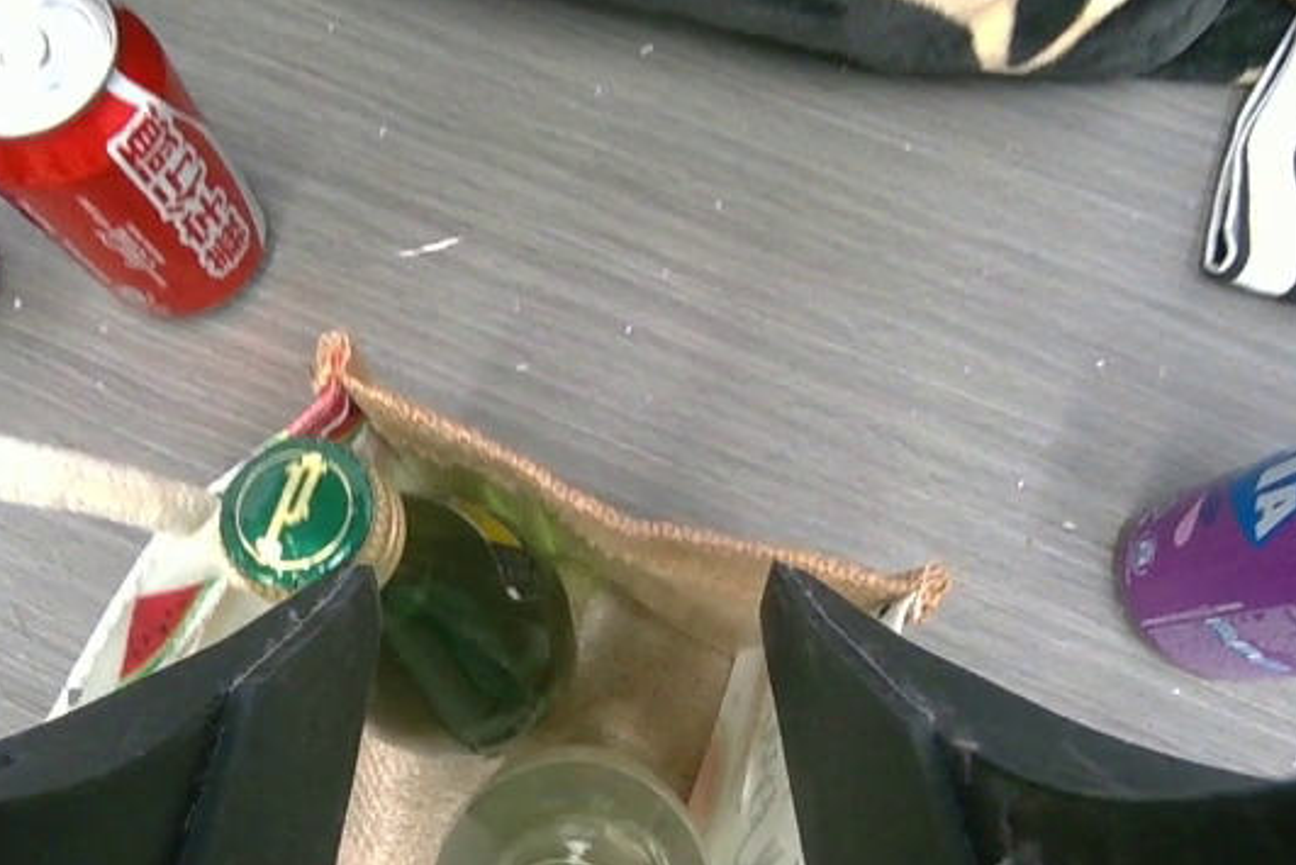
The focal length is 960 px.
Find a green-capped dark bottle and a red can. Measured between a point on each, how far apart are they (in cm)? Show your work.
Green-capped dark bottle: at (478, 615), depth ≈ 19.5 cm
Red can: at (62, 98), depth ≈ 25.4 cm
Gap in the image plane ≈ 17.5 cm
Depth gap = 25.4 - 19.5 = 5.9 cm
Distance = √(gap in the image plane² + depth gap²) = √(17.5² + 5.9²) = 18.5 cm
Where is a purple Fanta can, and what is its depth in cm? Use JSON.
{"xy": [1246, 578], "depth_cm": 26.3}
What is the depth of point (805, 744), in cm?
12.3
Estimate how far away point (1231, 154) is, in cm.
36.8
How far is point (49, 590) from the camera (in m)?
0.335
